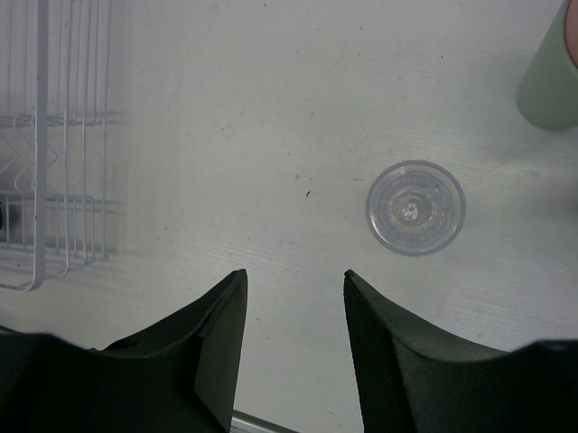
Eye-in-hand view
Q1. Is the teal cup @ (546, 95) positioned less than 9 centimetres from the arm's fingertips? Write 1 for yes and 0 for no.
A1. 0

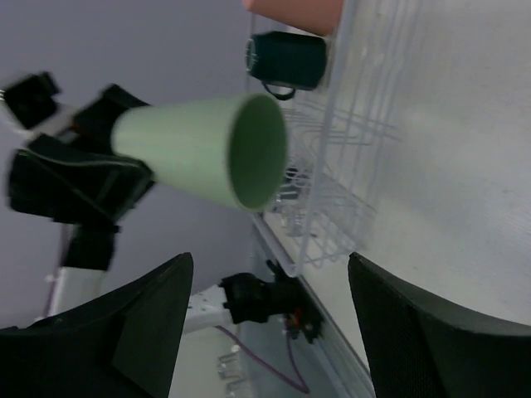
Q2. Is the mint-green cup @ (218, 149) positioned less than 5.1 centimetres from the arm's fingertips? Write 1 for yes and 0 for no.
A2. 0

